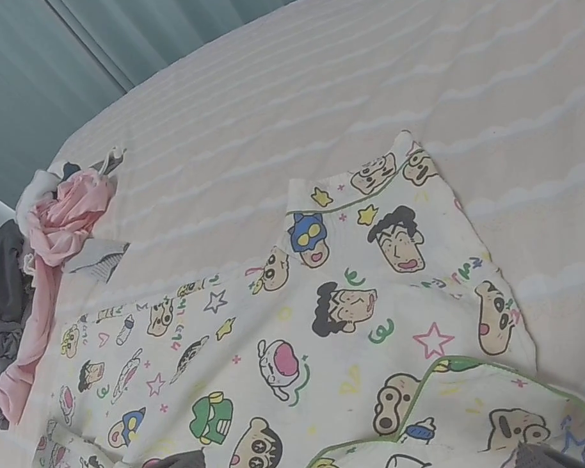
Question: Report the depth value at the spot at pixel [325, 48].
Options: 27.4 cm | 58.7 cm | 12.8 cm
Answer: 58.7 cm

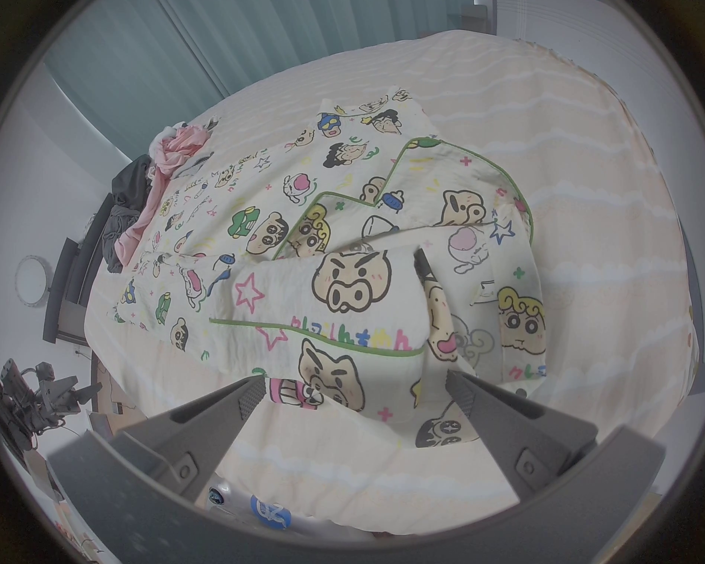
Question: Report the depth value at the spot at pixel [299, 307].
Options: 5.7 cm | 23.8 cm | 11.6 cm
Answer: 11.6 cm

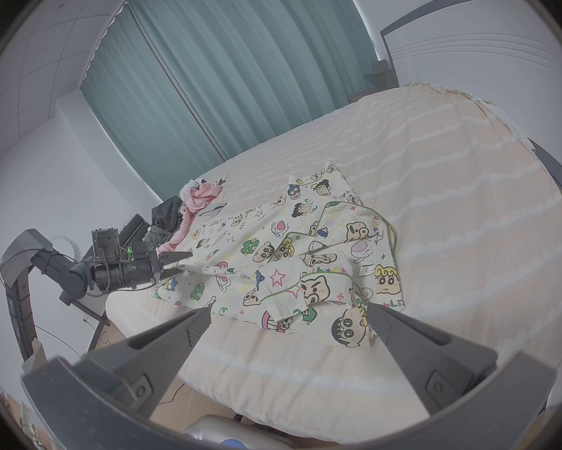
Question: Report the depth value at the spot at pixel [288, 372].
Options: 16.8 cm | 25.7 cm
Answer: 16.8 cm

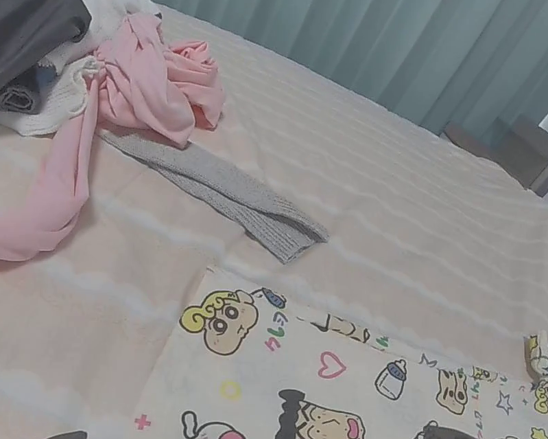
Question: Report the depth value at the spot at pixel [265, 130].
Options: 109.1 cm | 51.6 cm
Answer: 51.6 cm

